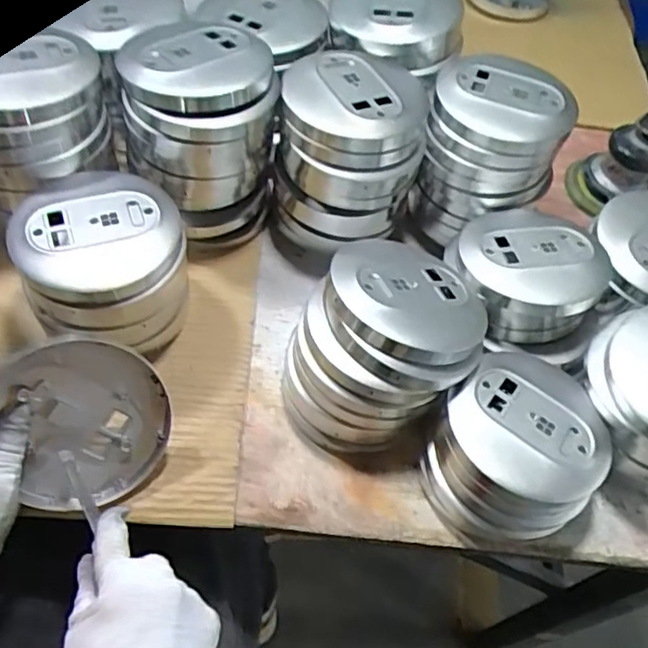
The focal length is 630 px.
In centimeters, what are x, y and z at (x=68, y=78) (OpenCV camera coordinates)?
(-20.7, -19.9, 51.3)

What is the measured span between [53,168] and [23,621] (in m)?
0.384

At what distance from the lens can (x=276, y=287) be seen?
65.4 centimetres

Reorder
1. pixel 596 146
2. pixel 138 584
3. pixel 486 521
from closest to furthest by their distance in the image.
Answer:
pixel 138 584
pixel 486 521
pixel 596 146

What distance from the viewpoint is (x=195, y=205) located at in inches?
24.04

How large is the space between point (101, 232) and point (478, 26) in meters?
0.640

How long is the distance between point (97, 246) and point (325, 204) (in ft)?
0.699

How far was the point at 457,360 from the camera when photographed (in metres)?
0.493

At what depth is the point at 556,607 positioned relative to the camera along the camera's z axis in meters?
0.838

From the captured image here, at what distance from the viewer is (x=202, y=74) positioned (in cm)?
52.6

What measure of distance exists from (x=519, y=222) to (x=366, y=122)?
0.184 metres

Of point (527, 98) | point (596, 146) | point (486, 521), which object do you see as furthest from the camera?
point (596, 146)

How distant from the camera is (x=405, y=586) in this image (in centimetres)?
112.2

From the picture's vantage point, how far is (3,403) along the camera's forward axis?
462 millimetres

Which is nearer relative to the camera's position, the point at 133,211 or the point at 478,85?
the point at 133,211

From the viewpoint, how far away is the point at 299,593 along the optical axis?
109.6 centimetres

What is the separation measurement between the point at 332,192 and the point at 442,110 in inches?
5.23

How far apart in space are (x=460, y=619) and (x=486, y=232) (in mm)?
806

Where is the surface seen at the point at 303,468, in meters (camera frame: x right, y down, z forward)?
(-0.017, 0.125, 0.545)

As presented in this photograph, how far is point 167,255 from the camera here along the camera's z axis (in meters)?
0.523

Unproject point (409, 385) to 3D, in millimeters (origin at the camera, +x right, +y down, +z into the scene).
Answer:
(67, 48, 490)

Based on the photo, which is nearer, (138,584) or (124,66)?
(138,584)

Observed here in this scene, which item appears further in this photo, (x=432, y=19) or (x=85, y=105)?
(x=432, y=19)
